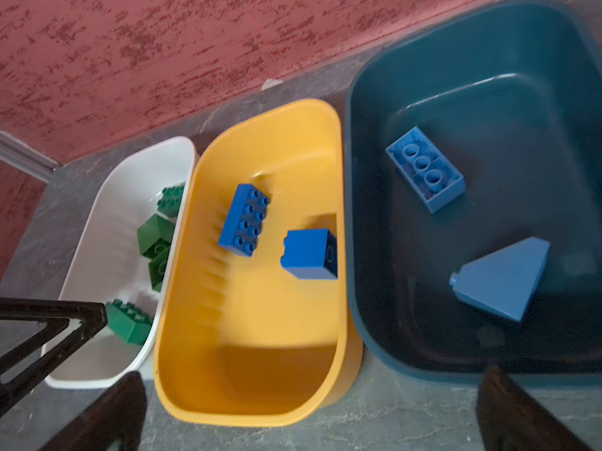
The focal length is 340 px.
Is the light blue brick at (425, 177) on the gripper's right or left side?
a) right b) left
a
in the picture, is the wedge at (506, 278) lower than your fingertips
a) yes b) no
b
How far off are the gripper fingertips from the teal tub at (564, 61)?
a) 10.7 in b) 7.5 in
a
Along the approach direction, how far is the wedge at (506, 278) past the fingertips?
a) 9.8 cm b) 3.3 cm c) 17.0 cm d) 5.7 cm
a
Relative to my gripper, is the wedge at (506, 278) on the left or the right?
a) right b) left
a
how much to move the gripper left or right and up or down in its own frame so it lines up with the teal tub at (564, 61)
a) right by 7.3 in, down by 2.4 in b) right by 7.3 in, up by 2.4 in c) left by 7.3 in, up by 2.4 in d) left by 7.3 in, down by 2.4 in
b
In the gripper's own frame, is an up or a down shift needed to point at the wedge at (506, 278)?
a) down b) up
a
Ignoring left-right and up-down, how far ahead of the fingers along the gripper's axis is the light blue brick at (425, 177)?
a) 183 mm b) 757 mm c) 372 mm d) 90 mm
a
